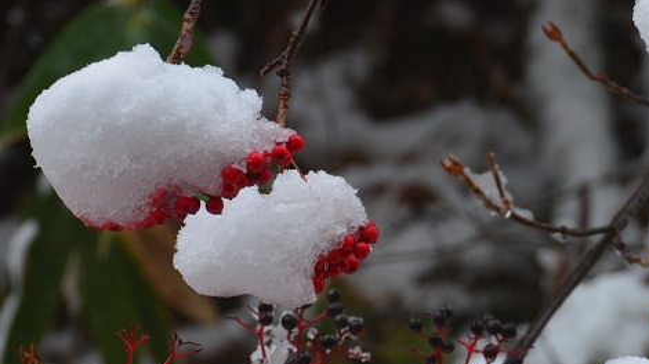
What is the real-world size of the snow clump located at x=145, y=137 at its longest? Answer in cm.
9.3 cm.
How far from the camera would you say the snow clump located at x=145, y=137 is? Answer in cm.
55.0 cm.
